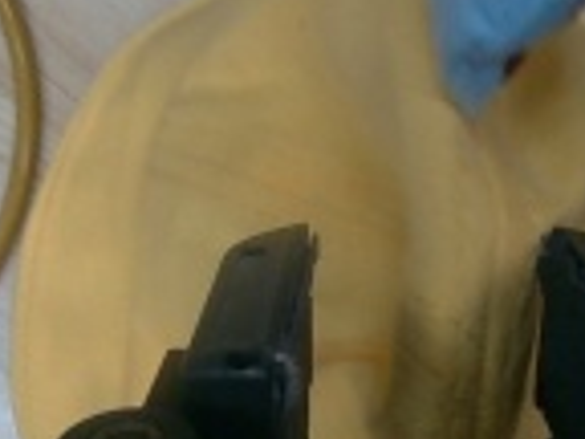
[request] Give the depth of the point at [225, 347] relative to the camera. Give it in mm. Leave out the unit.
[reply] 78
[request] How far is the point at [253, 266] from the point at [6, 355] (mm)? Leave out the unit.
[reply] 154
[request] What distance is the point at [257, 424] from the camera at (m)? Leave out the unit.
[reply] 0.075
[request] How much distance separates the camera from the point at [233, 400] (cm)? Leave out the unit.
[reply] 7.4
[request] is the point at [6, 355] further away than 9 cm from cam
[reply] Yes.
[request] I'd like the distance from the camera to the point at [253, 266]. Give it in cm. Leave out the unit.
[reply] 9.5
